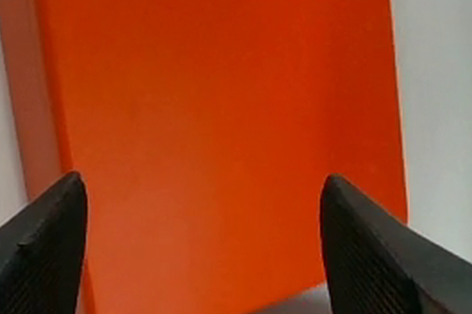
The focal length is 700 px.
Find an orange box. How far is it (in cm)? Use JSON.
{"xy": [202, 57], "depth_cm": 30.2}
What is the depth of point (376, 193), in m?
0.359
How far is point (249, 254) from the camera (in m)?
0.320
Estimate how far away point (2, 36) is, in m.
0.318
